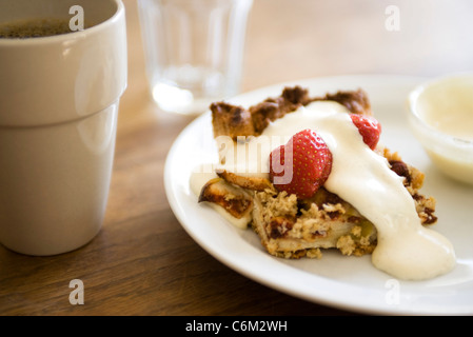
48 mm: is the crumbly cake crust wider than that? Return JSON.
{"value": true}
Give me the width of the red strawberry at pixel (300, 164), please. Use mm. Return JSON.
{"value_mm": 25}
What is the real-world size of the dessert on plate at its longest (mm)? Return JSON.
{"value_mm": 119}
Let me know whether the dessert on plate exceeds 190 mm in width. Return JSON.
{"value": false}
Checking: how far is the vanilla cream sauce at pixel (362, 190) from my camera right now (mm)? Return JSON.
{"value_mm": 365}
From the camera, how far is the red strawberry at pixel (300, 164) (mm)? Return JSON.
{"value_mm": 364}
